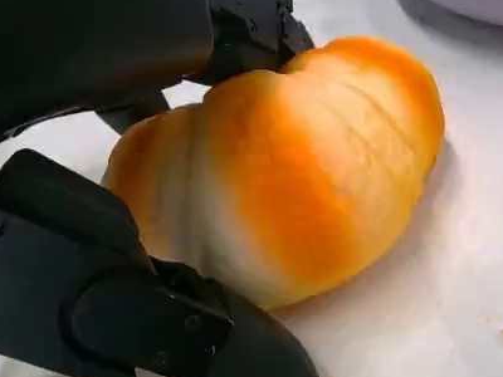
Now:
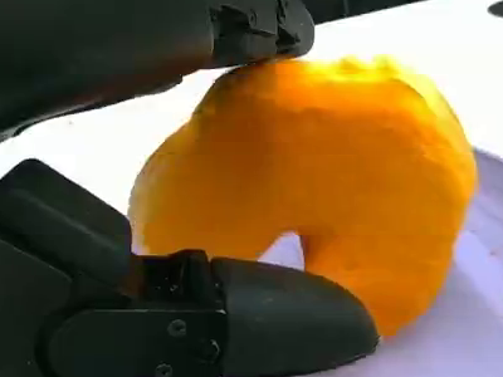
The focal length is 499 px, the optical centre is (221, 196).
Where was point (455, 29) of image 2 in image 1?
out of view
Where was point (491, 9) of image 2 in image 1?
out of view
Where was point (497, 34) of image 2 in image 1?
out of view
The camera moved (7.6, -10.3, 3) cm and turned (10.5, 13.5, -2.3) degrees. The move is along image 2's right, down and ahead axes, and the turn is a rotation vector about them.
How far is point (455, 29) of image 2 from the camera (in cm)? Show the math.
Match in image 1: out of view, so can't triangulate
Estimated depth ≈ 44.5 cm
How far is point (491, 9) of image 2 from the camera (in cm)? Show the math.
Match in image 1: out of view, so can't triangulate
Estimated depth ≈ 46.6 cm
